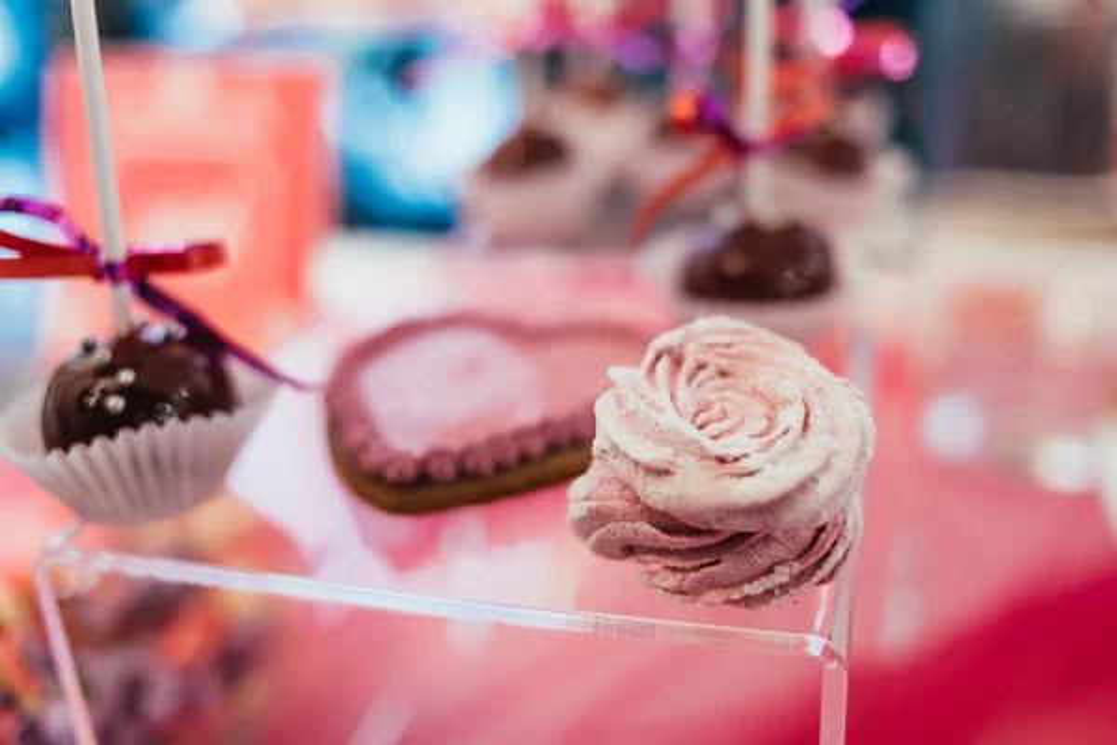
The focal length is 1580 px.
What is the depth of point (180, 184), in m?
0.688
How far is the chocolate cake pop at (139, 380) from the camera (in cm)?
33.0
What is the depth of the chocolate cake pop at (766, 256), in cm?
41.2
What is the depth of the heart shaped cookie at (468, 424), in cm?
38.1
